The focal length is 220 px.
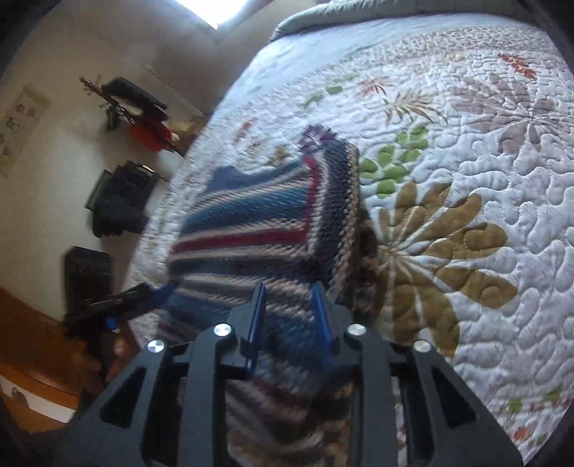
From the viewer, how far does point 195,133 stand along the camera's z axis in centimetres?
207.9

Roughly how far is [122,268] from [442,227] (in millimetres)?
2268

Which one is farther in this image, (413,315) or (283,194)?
(283,194)

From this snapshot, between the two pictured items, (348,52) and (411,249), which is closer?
(411,249)

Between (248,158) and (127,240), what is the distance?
6.091ft

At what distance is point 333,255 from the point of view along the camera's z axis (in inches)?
5.20

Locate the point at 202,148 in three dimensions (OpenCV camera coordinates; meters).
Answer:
(-0.303, -0.307, 0.697)

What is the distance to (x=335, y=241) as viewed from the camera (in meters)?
0.136

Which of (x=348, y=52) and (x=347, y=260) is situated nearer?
(x=347, y=260)

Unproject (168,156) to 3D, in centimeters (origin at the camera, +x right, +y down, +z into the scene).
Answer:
(-128.9, -85.4, 200.6)

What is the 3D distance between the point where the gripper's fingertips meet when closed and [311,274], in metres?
0.019

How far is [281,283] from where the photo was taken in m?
0.138

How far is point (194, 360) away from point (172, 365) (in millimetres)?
12

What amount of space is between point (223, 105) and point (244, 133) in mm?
563

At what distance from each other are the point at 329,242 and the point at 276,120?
396 millimetres

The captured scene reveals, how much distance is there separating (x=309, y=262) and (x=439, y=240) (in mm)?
103

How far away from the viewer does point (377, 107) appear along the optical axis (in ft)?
0.826

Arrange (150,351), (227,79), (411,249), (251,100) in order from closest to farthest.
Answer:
(150,351)
(411,249)
(251,100)
(227,79)

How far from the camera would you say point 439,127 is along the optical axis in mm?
177

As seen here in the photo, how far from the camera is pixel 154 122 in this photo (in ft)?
5.291

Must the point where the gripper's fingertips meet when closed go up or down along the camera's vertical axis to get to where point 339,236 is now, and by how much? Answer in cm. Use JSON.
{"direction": "up", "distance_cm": 3.6}

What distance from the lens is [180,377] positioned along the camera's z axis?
63 millimetres

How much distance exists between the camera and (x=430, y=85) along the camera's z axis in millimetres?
200

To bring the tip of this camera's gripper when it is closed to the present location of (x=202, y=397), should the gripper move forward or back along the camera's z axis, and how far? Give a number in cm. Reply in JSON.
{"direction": "back", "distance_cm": 8.3}

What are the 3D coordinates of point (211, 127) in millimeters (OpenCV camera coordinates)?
(-318, -447, 793)

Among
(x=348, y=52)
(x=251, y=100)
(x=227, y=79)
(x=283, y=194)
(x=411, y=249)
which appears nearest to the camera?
(x=411, y=249)

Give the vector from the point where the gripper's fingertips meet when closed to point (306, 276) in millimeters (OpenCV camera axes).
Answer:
(10, -11, 3)
